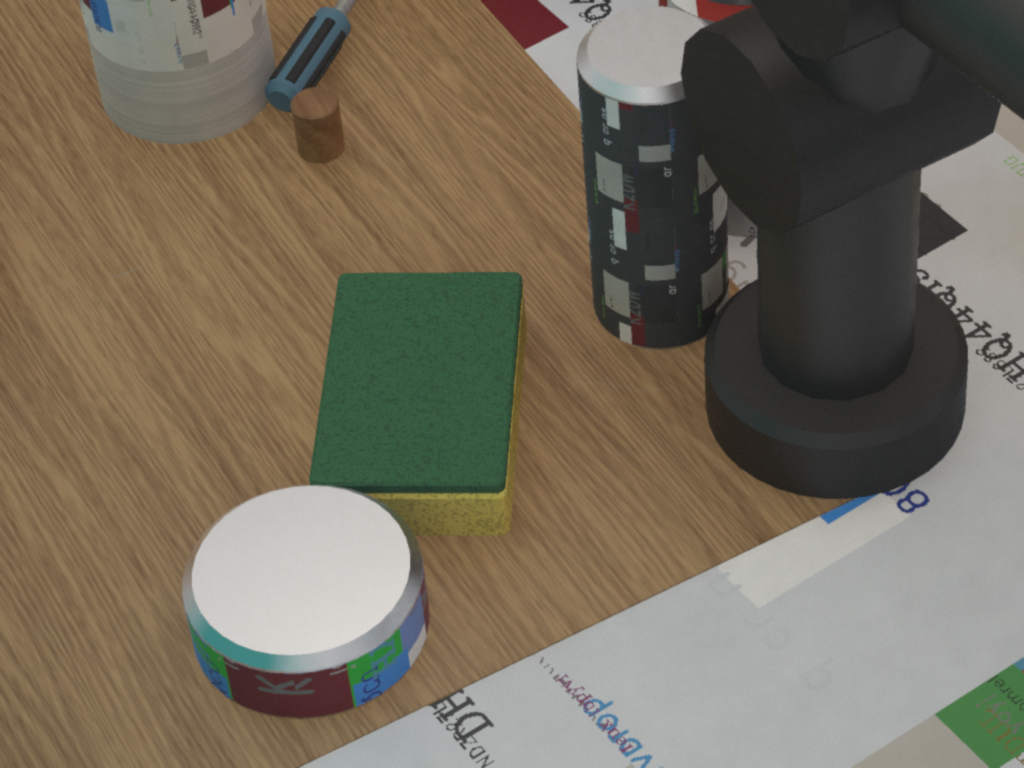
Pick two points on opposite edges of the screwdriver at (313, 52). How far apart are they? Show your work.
Real size ~ 1.8 cm
Opposite edges: (296, 40), (330, 64)
Apparent size = sqrt((330 - 296)**2 + (64 - 40)**2) = 42 px
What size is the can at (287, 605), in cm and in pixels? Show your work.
Real size ~ 8.3 cm
Opposite edges: (189, 625), (424, 578)
Apparent size = sqrt((424 - 189)**2 + (625 - 578)**2) = 240 px
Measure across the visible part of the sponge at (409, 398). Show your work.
Real size ~ 7.4 cm
Opposite edges: (322, 391), (519, 407)
Apparent size = sqrt((519 - 322)**2 + (407 - 391)**2) = 198 px
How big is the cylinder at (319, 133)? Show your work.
Real size ~ 3.1 cm
Opposite edges: (312, 87), (324, 162)
Apparent size = sqrt((324 - 312)**2 + (162 - 87)**2) = 76 px
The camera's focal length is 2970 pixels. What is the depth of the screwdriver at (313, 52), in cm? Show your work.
Distance = focal length * real size / apparent size = 2970 * 1.8 / 42 = 127.3 cm
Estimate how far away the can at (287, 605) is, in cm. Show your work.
Distance = focal length * real size / apparent size = 2970 * 8.3 / 240 = 102.7 cm
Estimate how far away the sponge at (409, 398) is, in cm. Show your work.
Distance = focal length * real size / apparent size = 2970 * 7.4 / 198 = 111.0 cm
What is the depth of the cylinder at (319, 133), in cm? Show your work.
Distance = focal length * real size / apparent size = 2970 * 3.1 / 76 = 121.1 cm
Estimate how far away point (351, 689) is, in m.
1.03
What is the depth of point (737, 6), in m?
1.10
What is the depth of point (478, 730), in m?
1.03
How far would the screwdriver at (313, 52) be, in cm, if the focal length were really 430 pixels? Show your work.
Distance = focal length * real size / apparent size = 430 * 1.8 / 42 = 18.4 cm
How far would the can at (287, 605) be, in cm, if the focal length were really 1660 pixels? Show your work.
Distance = focal length * real size / apparent size = 1660 * 8.3 / 240 = 57.4 cm
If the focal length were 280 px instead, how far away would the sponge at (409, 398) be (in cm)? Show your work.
Distance = focal length * real size / apparent size = 280 * 7.4 / 198 = 10.5 cm
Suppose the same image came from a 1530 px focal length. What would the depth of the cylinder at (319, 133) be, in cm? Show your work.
Distance = focal length * real size / apparent size = 1530 * 3.1 / 76 = 62.4 cm
